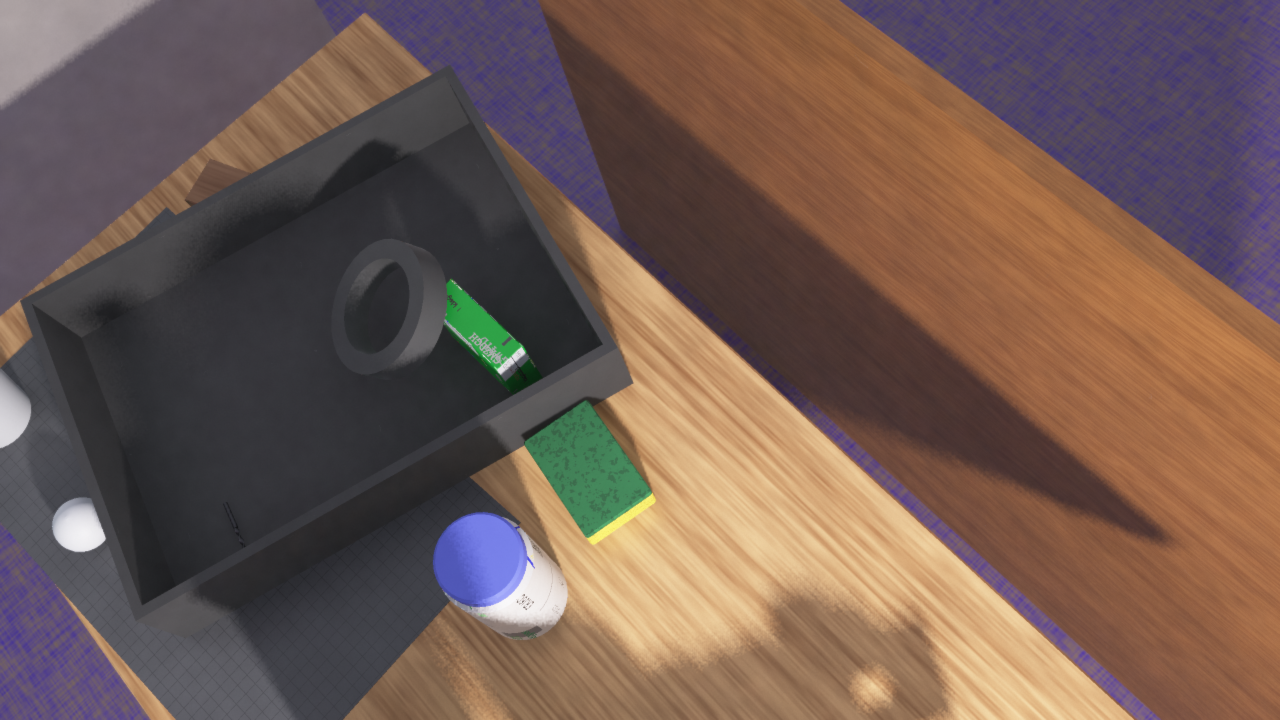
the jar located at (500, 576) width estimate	2.5 inches.
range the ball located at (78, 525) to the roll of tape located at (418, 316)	12.6 inches.
